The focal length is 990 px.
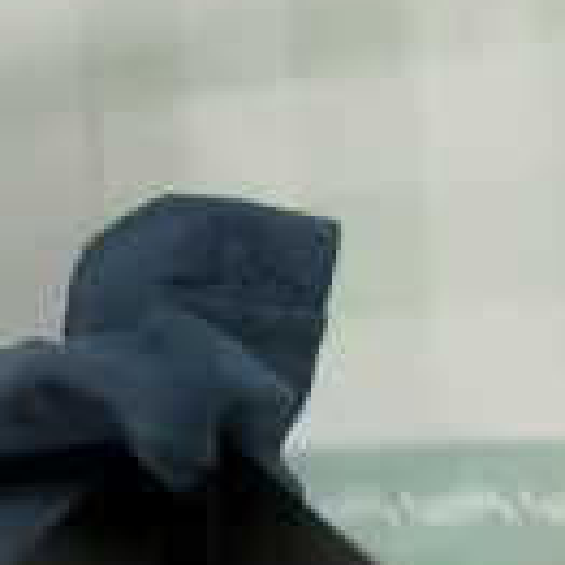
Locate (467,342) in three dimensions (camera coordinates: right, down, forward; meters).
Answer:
(0.057, 0.019, 0.317)

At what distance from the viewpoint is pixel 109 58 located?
35.1cm

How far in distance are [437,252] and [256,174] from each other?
66 millimetres

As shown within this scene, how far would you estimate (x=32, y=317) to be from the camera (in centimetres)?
35.5

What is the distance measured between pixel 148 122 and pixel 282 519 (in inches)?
8.74

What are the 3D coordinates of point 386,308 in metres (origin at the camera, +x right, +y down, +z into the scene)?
(0.033, 0.008, 0.324)

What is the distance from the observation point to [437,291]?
320mm

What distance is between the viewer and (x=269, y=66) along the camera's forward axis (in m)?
0.34

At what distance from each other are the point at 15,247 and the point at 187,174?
72 mm

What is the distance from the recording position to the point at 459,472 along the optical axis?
0.32m

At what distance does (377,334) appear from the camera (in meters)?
0.32

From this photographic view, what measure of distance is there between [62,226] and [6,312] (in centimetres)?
3.9

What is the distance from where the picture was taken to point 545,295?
0.31 metres

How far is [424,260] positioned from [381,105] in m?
0.05

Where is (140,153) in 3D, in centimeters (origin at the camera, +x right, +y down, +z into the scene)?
(-5.0, -4.6, 34.8)

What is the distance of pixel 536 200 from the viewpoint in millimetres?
314

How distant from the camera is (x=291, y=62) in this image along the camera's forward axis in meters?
0.34

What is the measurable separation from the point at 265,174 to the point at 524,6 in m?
0.10
